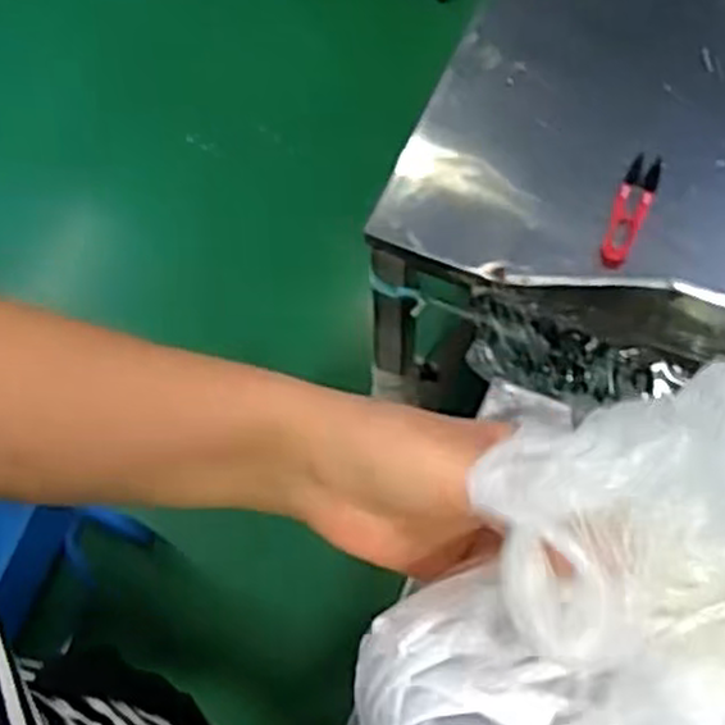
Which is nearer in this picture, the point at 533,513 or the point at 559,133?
the point at 533,513

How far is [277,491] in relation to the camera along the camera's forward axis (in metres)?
0.347

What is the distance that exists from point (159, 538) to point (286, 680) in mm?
284

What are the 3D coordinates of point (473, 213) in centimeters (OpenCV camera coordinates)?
(8.0, -10.7, 67.1)

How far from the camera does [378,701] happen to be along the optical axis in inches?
12.22

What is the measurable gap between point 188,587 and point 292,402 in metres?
1.133

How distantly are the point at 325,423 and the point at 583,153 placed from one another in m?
0.444

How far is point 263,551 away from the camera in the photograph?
4.653 ft

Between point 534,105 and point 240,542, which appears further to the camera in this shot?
point 240,542

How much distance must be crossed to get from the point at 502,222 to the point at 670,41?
0.231m

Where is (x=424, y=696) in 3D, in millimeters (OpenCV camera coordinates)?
(20, 108, 300)

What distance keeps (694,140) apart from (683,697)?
532 mm

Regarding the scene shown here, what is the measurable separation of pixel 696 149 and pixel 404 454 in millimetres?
495

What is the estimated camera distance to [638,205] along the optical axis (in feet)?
2.188

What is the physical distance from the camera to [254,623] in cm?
139.8

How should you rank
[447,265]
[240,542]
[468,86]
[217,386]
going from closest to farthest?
[217,386] < [447,265] < [468,86] < [240,542]

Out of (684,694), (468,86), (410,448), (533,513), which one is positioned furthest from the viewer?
(468,86)

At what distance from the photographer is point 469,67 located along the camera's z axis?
0.735 m

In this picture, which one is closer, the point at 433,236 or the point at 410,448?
the point at 410,448

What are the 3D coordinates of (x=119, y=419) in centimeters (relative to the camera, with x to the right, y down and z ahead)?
(-9.3, 2.2, 36.0)

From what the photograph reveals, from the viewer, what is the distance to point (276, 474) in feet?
1.129

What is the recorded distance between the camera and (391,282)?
0.729 m

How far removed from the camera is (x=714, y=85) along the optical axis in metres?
0.733
